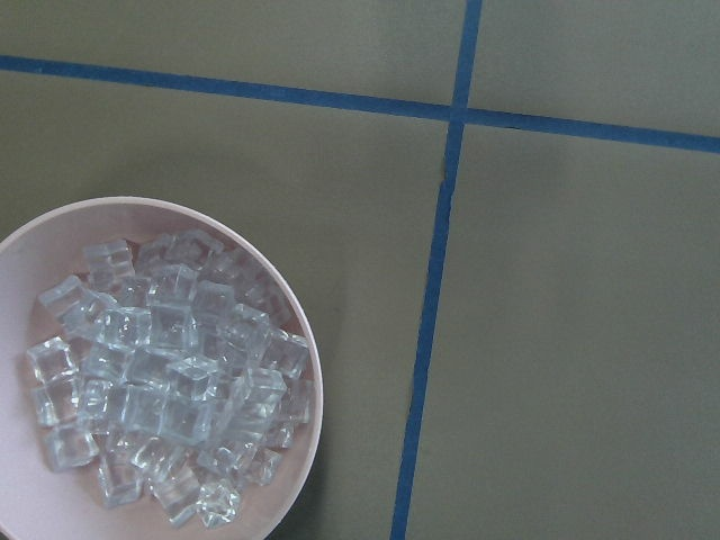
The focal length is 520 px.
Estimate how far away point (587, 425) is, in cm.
34.5
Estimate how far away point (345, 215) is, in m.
0.35
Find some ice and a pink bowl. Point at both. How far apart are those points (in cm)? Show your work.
Ice: pixel (51, 359), depth ≈ 31.9 cm
Pink bowl: pixel (43, 503), depth ≈ 30.3 cm
Difference in the image plane ≈ 8.2 cm
Depth difference = 31.9 − 30.3 = 1.6 cm
Straight-line distance = √(difference in the image plane² + depth difference²) = √(8.2² + 1.6²) = 8.4 cm
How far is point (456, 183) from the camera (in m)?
0.34
